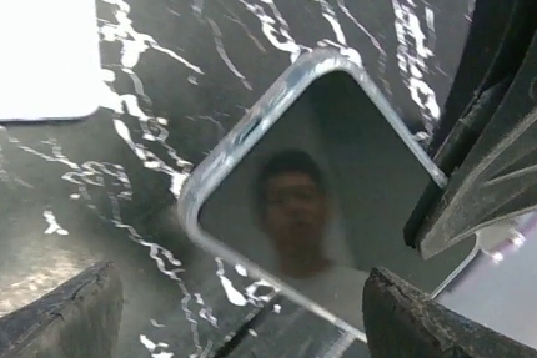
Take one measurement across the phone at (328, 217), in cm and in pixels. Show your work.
Actual size ≈ 7.4 cm
Edge pixels: (270, 282), (409, 131)
Size in pixels = √((409 − 270)² + (282 − 131)²) = 205 px
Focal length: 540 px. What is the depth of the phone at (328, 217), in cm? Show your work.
Distance from the camera = focal length × actual size / size in pixels = 540 × 7.4 / 205 = 19.5 cm
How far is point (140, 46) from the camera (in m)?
0.329
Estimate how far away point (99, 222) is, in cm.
31.6
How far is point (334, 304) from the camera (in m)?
0.228
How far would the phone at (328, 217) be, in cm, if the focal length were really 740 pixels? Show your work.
Distance from the camera = focal length × actual size / size in pixels = 740 × 7.4 / 205 = 26.7 cm
